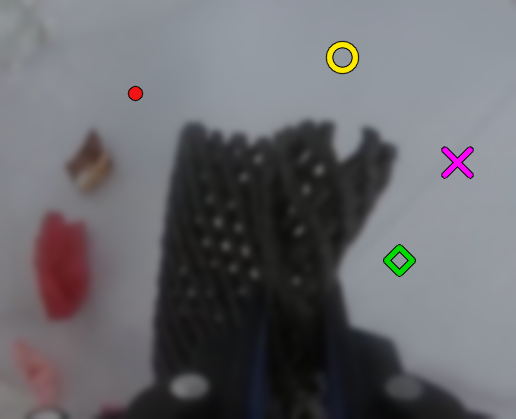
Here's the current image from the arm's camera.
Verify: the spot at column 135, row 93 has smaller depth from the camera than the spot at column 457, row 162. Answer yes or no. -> no
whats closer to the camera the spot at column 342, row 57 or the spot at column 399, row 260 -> the spot at column 399, row 260
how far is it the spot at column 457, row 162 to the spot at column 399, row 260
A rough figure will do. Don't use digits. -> three inches
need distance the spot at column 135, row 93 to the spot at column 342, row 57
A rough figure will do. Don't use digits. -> nine inches
